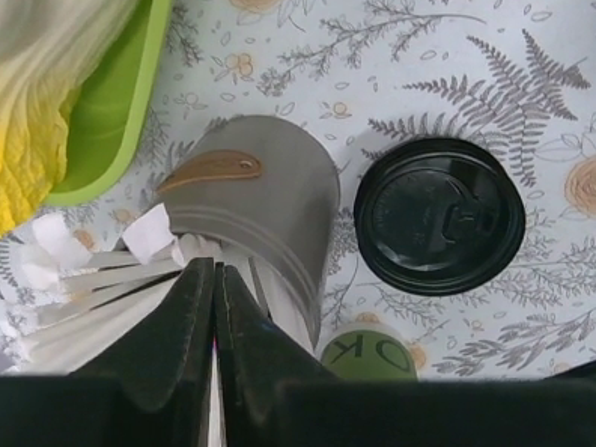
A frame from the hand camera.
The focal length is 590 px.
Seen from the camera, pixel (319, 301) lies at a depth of 28 centimetres.
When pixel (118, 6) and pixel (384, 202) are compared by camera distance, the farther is pixel (384, 202).
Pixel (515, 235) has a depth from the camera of 35 centimetres.
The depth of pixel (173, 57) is 36 centimetres.
